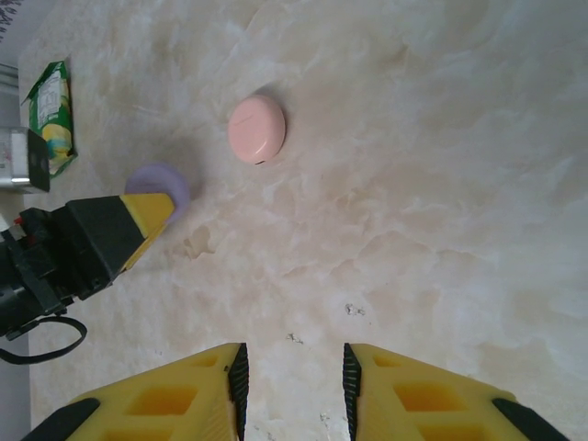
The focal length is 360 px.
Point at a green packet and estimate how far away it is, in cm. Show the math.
Location: (50, 105)
Opposite edges: (45, 70), (57, 175)
Size in pixels = √((57 - 45)² + (175 - 70)²) = 106 px
True size ≈ 15.2 cm
Distance from the camera = focal length · true size / size in pixels = 360 · 15.2 / 106 = 51.6 cm
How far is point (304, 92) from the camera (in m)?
0.25
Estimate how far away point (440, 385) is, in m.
0.07
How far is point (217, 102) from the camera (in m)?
0.31
